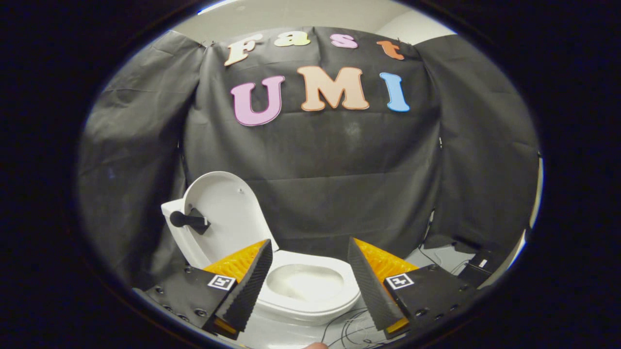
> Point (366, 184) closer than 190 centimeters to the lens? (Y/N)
Y
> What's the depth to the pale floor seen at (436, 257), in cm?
Looks like 73 centimeters.
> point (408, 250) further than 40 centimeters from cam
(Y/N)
Y
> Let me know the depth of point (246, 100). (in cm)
The camera is 67 centimeters from point (246, 100).
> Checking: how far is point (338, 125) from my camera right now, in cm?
Looks like 72 centimeters.
